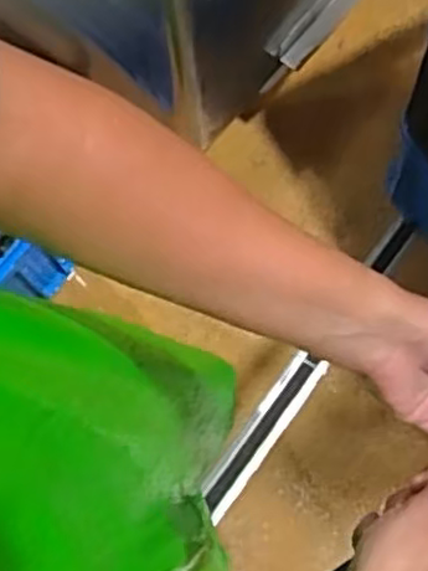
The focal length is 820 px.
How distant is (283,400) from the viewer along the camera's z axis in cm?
139.9

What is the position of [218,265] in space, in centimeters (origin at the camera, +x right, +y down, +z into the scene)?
(0.3, -1.0, 39.3)

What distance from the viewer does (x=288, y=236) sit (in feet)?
1.341

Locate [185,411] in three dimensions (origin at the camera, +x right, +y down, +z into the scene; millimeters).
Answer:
(-26, 121, 797)

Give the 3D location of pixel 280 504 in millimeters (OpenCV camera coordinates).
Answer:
(112, 363, 1351)

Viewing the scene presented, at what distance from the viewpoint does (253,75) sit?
1345 mm

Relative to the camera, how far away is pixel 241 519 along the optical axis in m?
1.357

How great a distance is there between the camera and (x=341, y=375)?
1.372 m

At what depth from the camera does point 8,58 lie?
0.339 m

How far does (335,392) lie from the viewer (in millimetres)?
1368

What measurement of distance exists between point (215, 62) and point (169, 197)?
97.0 centimetres

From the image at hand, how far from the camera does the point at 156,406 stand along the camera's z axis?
658 mm

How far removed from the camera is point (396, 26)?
1548mm
